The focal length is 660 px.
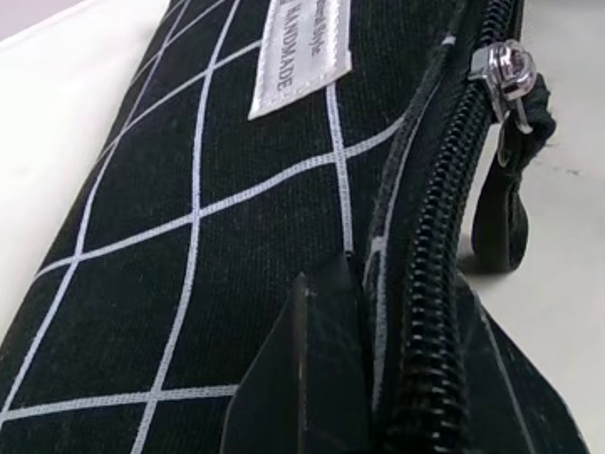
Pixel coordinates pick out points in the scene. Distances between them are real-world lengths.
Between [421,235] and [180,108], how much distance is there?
110 mm

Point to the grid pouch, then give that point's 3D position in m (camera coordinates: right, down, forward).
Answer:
(233, 208), at (-0.013, -0.004, 0.130)

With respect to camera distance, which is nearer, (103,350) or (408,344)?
(408,344)

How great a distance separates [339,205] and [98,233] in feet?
0.24

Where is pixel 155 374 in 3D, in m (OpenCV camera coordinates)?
(-0.026, 0.026, 0.117)

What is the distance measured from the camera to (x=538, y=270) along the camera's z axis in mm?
156

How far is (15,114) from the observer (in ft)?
0.77

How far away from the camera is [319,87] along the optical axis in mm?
134

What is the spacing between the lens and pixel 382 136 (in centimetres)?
11.2

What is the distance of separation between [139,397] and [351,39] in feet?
0.27

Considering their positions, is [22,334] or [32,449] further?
[22,334]

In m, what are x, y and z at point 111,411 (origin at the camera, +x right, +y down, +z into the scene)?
(-0.034, 0.033, 0.117)

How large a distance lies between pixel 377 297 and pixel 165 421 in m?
0.05

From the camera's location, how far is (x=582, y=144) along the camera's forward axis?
187mm

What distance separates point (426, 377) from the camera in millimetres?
66

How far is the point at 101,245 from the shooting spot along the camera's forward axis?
0.15 m

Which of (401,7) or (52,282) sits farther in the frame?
(52,282)

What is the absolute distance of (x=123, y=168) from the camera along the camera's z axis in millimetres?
172
